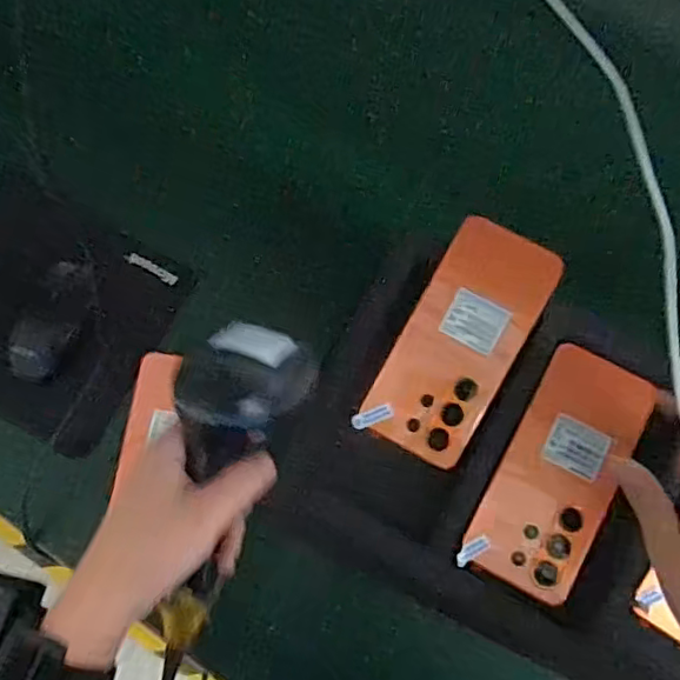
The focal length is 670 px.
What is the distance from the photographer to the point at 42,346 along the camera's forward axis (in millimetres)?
595

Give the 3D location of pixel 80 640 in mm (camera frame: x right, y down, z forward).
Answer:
(-129, 149, 334)

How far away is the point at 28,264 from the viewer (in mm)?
622

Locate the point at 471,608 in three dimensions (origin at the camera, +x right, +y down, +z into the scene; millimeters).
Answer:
(103, 212, 532)

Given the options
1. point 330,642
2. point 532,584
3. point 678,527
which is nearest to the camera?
point 678,527

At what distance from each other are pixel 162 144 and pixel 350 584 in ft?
1.424

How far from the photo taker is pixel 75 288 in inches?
24.10

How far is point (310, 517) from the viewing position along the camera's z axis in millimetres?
551

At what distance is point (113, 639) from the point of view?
34.2 cm

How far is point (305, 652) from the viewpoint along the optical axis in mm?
536

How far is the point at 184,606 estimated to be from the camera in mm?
403

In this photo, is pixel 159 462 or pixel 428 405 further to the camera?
pixel 428 405

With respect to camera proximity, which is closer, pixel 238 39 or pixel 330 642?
pixel 330 642

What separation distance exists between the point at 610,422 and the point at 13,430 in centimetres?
50.8

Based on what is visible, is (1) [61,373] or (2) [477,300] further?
(1) [61,373]

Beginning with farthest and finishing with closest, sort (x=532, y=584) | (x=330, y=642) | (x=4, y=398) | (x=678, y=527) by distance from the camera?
1. (x=4, y=398)
2. (x=330, y=642)
3. (x=532, y=584)
4. (x=678, y=527)

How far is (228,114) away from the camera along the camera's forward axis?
62.4 centimetres

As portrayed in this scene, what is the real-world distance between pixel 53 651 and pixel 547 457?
0.327 metres

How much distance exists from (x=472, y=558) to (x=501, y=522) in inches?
1.26

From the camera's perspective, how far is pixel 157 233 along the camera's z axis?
2.058ft

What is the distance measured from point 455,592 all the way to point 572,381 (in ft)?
0.645

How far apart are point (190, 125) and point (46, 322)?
0.739ft

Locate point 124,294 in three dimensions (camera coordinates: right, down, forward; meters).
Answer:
(-0.198, -0.042, 0.619)
